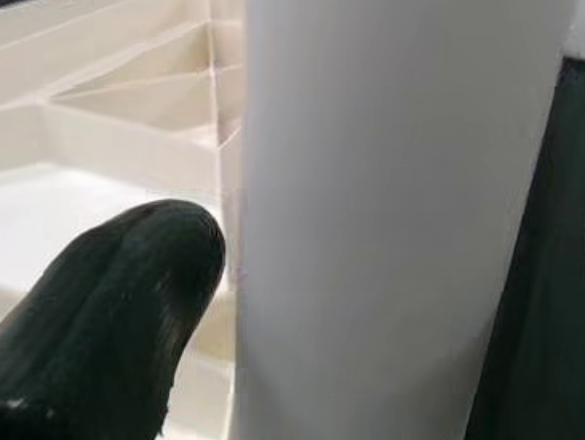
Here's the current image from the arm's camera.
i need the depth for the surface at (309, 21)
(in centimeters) 6.6 cm
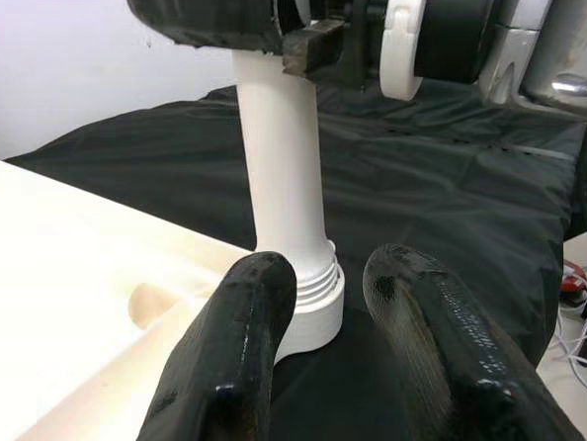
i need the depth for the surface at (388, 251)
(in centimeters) 9.5 cm
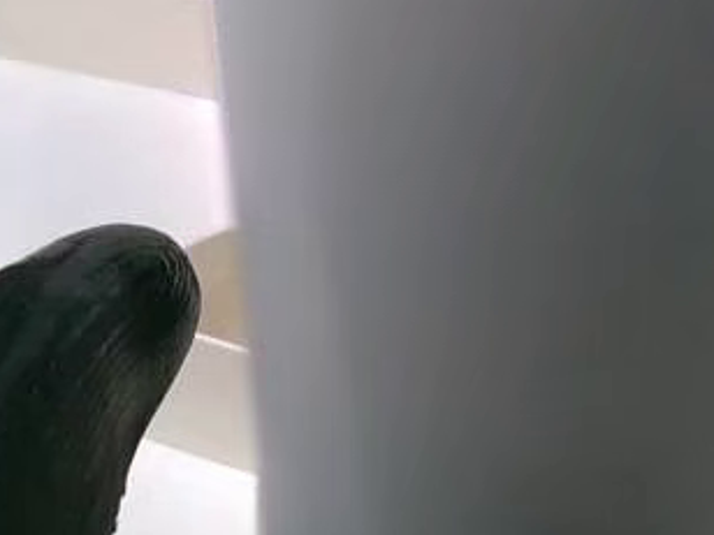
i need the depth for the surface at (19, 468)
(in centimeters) 6.7 cm
